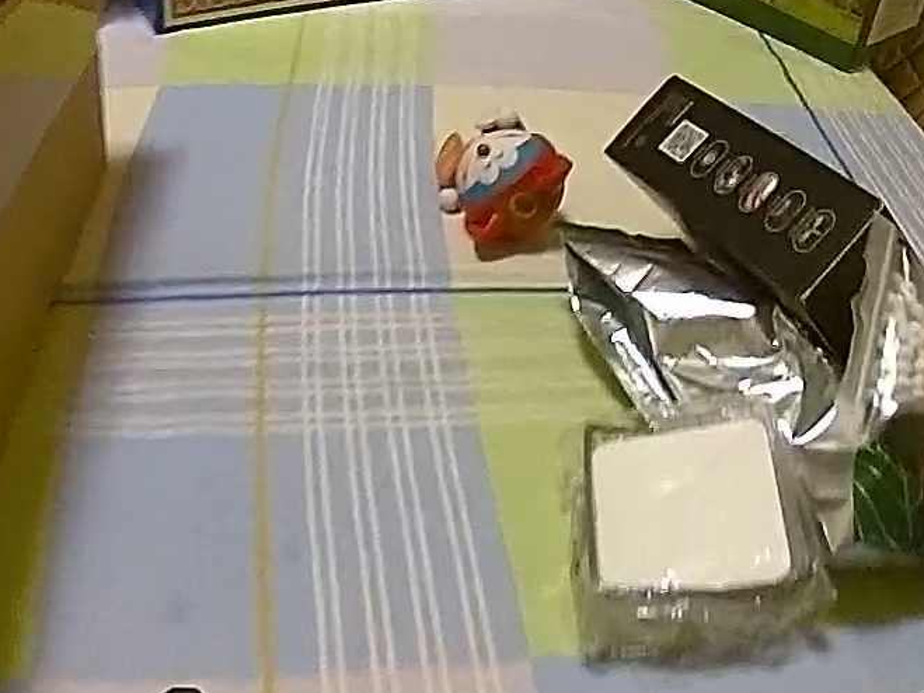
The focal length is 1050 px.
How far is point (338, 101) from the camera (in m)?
0.51
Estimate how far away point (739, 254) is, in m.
0.35
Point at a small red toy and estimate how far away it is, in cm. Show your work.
Pixel: (504, 174)
Edges: (463, 132), (543, 230)
Apparent size = √((543 − 463)² + (230 − 132)²) = 127 px
Real size ≈ 5.4 cm
Depth = focal length × real size ÷ apparent size = 1050 × 5.4 ÷ 127 = 44.6 cm
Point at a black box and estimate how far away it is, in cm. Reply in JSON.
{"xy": [752, 199], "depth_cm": 35.4}
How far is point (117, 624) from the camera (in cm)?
28.4
